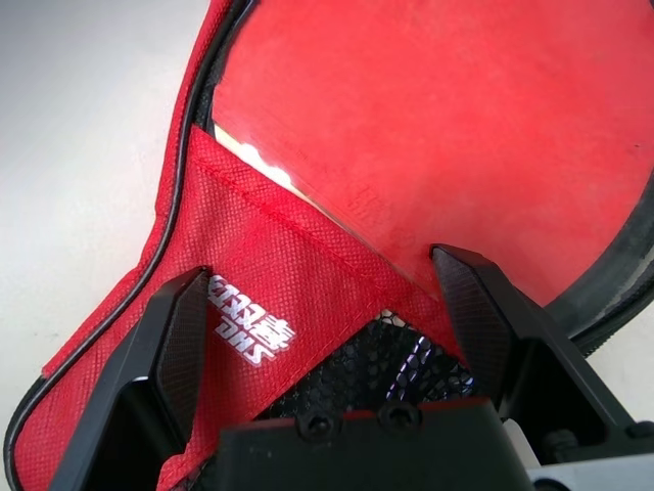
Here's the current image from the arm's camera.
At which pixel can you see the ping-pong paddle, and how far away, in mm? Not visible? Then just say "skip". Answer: 439,124, 141 millimeters
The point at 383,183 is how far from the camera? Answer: 139 millimeters
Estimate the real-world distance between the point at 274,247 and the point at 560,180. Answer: 100 millimeters
